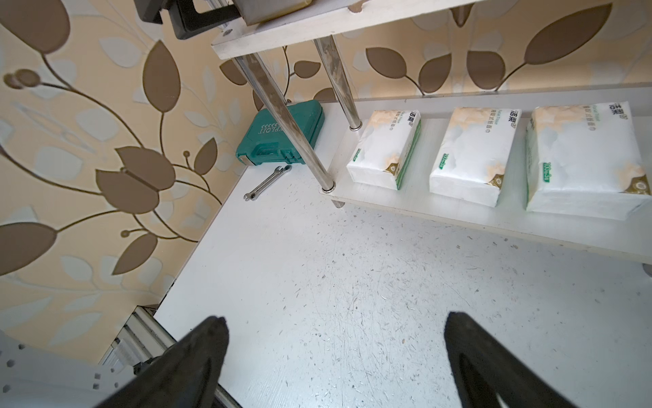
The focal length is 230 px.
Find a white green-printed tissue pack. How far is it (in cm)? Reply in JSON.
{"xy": [377, 166], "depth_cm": 37.0}
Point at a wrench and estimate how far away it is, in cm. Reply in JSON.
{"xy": [279, 170], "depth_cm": 63.8}
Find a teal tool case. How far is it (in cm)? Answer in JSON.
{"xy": [266, 145], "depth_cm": 63.8}
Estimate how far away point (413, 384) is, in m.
0.32
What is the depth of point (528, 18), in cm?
39.9
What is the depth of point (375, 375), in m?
0.34
